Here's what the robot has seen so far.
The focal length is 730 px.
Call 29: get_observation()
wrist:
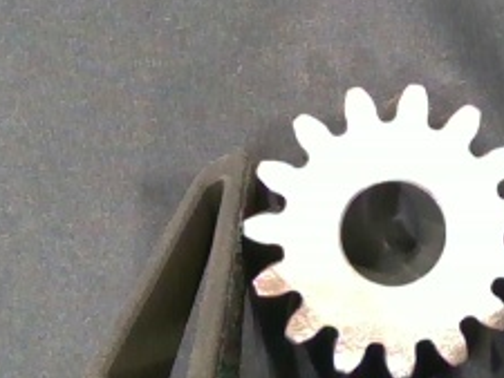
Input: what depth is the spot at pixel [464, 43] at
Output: 0.118 m.
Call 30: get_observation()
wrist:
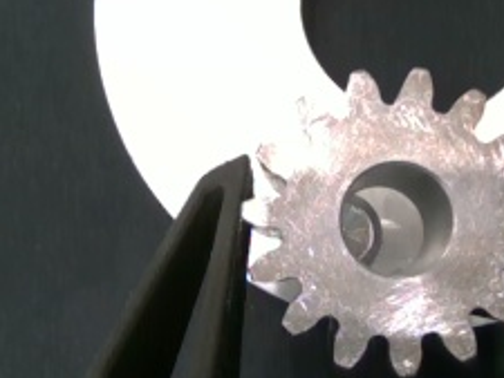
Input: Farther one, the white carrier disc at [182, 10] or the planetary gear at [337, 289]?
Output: The white carrier disc.
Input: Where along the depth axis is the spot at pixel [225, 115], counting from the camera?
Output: 0.152 m.
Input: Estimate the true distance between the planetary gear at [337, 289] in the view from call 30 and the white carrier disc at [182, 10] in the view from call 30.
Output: 0.083 m.
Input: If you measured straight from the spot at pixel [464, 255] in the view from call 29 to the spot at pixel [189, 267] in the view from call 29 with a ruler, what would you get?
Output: 0.039 m.
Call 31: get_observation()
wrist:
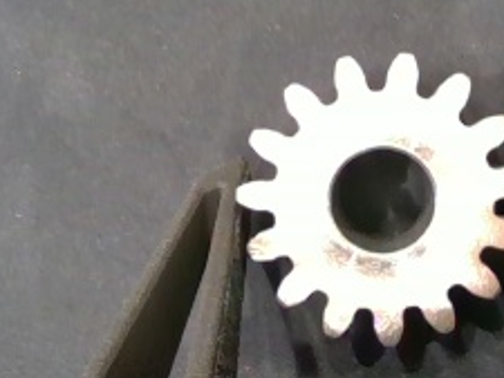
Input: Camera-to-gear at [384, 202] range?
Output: 0.122 m.
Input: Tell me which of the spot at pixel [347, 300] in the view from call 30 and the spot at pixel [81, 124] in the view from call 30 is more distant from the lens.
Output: The spot at pixel [81, 124] in the view from call 30.
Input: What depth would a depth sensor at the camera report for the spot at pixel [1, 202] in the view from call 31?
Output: 0.141 m.
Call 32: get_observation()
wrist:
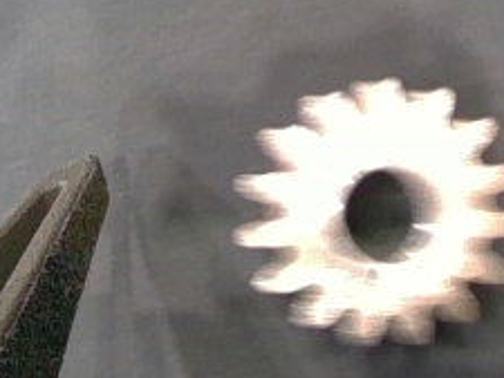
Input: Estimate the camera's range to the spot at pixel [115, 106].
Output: 0.140 m.
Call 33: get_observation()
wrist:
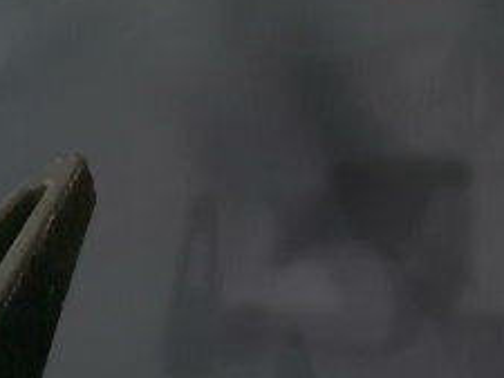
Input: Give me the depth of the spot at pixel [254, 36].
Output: 0.226 m.
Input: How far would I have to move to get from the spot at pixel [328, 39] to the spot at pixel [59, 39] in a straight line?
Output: 0.084 m.
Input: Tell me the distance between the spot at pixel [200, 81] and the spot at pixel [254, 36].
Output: 0.022 m.
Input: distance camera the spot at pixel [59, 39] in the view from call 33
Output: 0.234 m.
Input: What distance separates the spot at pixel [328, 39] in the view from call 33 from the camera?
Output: 0.223 m.
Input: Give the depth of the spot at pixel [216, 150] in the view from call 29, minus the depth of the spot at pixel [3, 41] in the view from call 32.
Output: -0.021 m.
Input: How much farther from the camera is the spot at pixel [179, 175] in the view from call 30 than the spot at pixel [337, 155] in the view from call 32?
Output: 0.034 m.
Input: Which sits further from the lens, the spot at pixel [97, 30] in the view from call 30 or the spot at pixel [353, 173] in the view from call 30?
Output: The spot at pixel [97, 30] in the view from call 30.
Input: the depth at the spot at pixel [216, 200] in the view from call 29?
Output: 0.110 m.
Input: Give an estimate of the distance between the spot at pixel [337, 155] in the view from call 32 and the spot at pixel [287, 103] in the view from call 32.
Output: 0.023 m.
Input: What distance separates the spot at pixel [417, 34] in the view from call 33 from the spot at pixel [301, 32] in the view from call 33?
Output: 0.036 m.
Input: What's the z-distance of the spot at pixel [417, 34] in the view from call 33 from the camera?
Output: 0.219 m.
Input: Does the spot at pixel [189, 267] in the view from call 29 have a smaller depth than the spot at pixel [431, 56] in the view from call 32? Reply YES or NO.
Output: YES.
